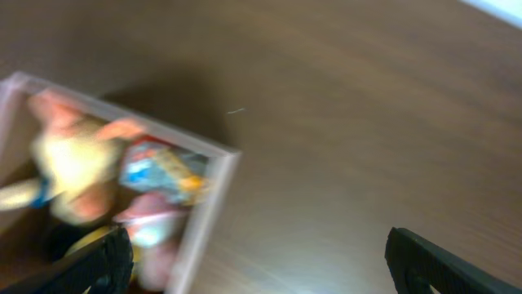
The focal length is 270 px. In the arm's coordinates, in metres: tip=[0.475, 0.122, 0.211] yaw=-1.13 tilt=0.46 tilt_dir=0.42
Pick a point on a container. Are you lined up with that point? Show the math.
Container: pixel (24, 220)
Going straight down, the gripper lands at: (257, 181)
Offset right in the image ≈ -0.265 m
Offset up in the image ≈ -0.046 m
Image right, in the arm's axes = (cos(yaw), sin(yaw)) = (cos(-1.13), sin(-1.13)) = (0.427, -0.904)
Image up, in the arm's axes = (-sin(yaw), cos(yaw)) = (0.904, 0.427)
Move = offset right × image right + offset up × image up = -0.265 × (0.427, -0.904) + (-0.046) × (0.904, 0.427) = (-0.155, 0.220) m
Goal = tip + move = (0.475, 0.122) + (-0.155, 0.220) = (0.320, 0.342) m
Length of the move = √((-0.155)² + 0.220²) = 0.269 m
Lined up (within 0.02 m)? 0.269 ≥ 0.02, so no
